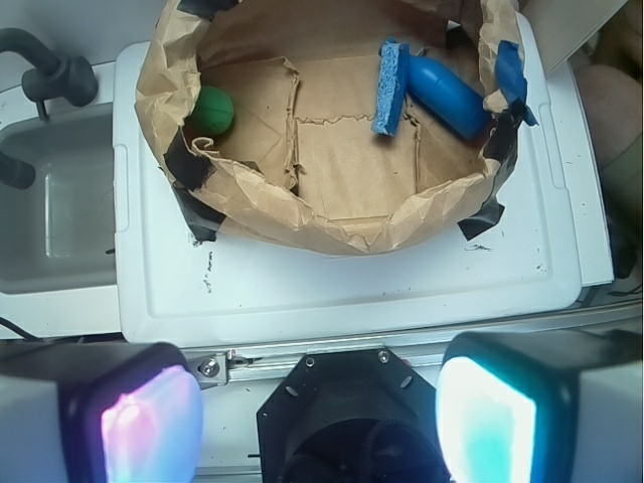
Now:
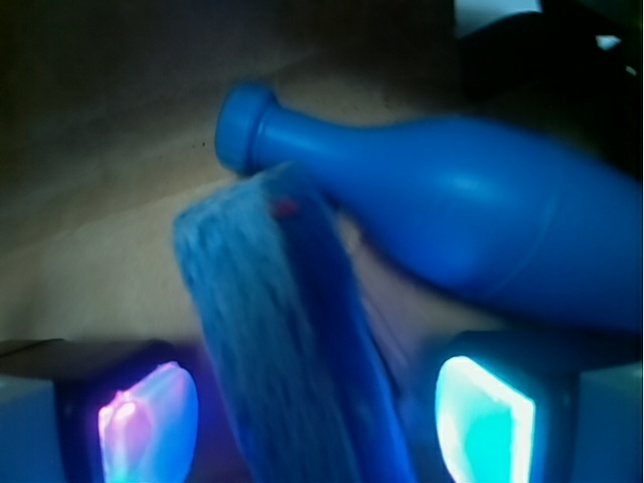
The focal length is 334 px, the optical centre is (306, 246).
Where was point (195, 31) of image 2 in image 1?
[380, 19]
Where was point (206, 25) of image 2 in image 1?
[383, 18]
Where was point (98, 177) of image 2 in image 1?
[348, 48]
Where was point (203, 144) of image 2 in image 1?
[374, 46]
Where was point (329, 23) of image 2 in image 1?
[412, 22]
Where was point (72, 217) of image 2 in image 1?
[340, 55]
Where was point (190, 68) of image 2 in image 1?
[376, 27]
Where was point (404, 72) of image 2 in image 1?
[429, 38]
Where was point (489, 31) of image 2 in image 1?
[453, 30]
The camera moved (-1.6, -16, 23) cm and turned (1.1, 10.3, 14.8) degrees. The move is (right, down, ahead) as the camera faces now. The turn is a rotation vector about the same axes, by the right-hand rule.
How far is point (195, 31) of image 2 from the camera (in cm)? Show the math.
In image 1: (380, 19)
Lens distortion: too large to triangulate
Estimated depth ≈ 6.7 cm
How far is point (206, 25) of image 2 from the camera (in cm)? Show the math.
In image 1: (383, 18)
Lens distortion: too large to triangulate
Estimated depth ≈ 6.7 cm
